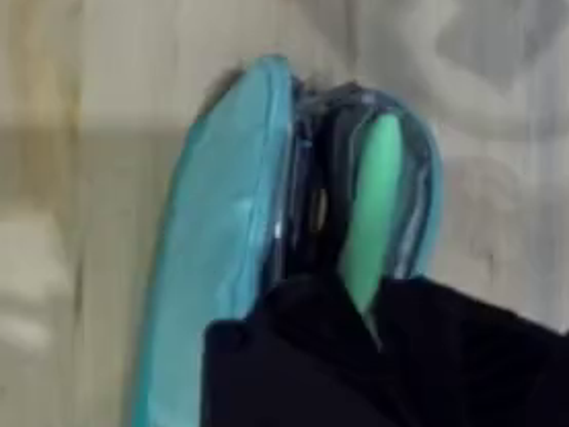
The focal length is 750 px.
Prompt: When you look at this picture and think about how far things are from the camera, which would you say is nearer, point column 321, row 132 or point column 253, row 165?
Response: point column 253, row 165

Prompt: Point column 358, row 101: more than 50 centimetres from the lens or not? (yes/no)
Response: No

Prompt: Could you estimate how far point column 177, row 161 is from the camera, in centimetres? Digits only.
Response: 35.4

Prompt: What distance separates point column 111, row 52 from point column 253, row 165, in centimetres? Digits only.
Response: 12.1

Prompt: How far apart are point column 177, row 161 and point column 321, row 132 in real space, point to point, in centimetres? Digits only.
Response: 6.9

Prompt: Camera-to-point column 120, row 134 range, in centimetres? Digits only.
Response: 35.2

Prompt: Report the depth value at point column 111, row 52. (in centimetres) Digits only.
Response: 35.3

